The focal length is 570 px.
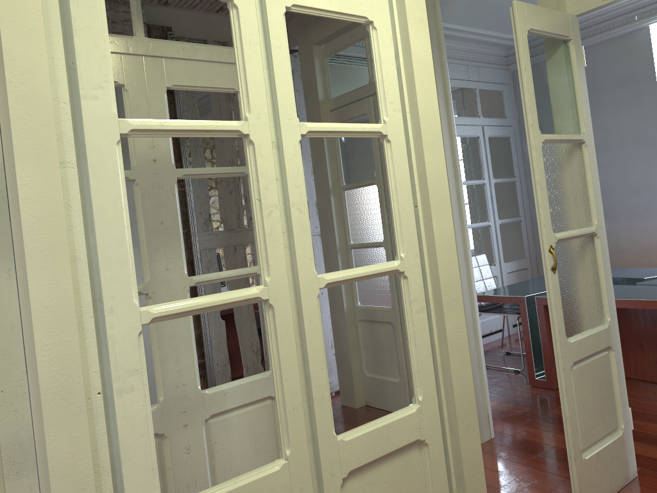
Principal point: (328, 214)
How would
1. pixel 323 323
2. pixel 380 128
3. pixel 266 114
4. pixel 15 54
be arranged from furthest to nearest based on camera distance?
1. pixel 323 323
2. pixel 380 128
3. pixel 266 114
4. pixel 15 54

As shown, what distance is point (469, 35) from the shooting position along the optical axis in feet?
17.9

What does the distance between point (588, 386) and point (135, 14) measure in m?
2.46

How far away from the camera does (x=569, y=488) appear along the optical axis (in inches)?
103

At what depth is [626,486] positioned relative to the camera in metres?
2.57

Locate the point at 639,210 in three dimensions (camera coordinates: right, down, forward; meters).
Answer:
(2.92, -0.04, 5.32)

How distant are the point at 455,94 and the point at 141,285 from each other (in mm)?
5528

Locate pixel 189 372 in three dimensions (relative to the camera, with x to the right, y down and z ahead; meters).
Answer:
(-0.55, 0.62, 2.23)

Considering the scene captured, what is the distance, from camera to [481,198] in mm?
5765

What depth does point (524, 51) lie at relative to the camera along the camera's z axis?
2.40 m

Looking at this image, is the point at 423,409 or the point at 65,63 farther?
the point at 423,409

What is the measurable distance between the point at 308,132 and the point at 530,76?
1.25m

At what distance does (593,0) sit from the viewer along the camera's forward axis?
2615 mm

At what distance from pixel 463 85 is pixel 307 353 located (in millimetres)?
4726

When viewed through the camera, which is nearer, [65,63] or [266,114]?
[65,63]

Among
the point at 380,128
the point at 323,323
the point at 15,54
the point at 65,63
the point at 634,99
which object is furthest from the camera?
the point at 634,99

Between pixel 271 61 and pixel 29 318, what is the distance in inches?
34.8

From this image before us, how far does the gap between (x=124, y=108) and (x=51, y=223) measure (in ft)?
3.74

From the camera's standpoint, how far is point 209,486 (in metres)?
2.24

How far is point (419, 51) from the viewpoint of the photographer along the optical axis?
188 centimetres

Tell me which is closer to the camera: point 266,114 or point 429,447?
point 266,114

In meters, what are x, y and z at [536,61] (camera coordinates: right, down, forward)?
(0.90, -0.67, 2.47)

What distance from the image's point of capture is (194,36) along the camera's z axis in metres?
4.13
